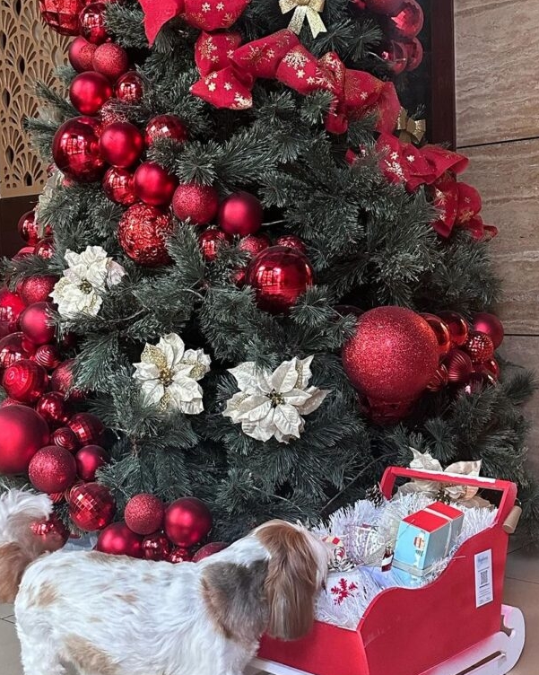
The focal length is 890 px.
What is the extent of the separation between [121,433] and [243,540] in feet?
1.88

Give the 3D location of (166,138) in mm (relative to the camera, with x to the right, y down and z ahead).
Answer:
(-209, -402, 1794)

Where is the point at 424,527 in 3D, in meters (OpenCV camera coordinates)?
(0.26, 0.32, 1.51)

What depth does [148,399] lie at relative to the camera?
1.71 metres

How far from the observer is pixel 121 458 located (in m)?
1.88

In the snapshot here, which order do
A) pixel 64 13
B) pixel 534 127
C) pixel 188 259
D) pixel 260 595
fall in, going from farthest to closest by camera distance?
pixel 534 127, pixel 64 13, pixel 188 259, pixel 260 595

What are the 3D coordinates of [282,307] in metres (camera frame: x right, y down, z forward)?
(0.02, -0.06, 1.69)

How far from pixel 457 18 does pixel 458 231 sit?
91 centimetres

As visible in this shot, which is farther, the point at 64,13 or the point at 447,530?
the point at 64,13

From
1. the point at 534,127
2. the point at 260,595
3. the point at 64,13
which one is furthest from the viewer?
the point at 534,127

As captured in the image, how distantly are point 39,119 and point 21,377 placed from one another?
65 centimetres

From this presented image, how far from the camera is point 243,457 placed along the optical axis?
1.76m

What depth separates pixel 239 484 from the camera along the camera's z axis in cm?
172

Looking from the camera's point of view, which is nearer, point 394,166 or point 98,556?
point 98,556

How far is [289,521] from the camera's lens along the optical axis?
1726 mm

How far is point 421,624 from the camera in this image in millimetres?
1515

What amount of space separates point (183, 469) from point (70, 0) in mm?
1112

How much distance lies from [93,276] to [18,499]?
0.47m

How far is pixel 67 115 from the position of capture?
210cm

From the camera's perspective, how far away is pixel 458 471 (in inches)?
70.8

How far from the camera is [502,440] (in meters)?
2.12

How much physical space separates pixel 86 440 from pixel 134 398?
0.64 feet

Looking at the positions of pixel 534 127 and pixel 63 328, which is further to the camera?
pixel 534 127
